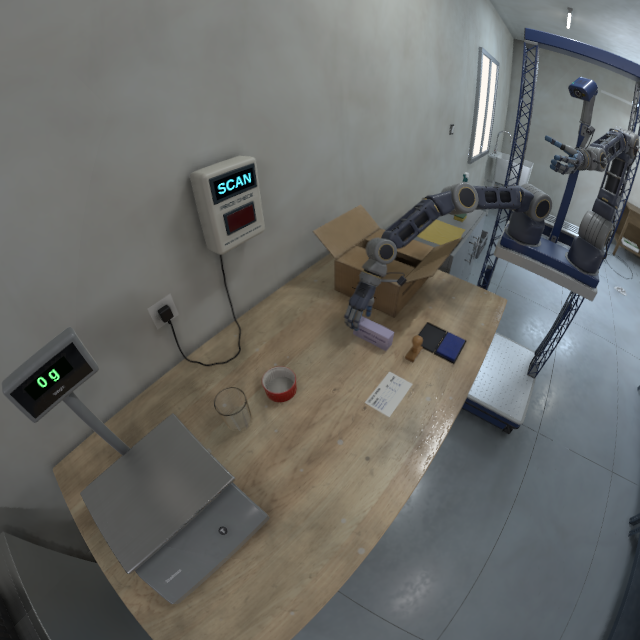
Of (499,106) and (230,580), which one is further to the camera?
(499,106)

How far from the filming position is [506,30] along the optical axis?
222.6 centimetres

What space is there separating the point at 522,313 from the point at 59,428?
9.784 feet

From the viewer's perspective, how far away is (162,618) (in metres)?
0.372

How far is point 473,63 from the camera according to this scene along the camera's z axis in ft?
5.787

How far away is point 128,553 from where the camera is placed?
40.2 centimetres

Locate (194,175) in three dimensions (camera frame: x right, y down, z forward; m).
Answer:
(-0.303, -0.349, 0.654)

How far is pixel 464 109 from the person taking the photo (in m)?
1.964

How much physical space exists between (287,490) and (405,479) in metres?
0.267

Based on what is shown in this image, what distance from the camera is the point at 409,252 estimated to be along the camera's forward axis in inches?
41.93

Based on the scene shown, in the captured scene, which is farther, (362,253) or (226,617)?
(362,253)

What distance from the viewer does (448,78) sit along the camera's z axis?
1525 mm

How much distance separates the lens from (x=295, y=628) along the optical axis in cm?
38.8

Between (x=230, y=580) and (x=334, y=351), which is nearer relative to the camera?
(x=230, y=580)

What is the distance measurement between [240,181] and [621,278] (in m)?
4.587

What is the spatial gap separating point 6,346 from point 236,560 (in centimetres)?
68.4

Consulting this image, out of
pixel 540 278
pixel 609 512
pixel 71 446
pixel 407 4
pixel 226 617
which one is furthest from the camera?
pixel 540 278

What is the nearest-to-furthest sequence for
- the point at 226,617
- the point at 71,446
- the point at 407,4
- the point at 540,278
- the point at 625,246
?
the point at 226,617, the point at 71,446, the point at 407,4, the point at 540,278, the point at 625,246

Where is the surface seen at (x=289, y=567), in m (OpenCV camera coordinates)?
(-0.062, 0.501, 0.489)

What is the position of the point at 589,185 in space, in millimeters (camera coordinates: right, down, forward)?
(4197, -2095, 3226)

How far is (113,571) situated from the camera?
43.1 cm

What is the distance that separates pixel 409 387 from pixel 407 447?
17.9cm

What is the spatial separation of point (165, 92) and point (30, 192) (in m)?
0.363
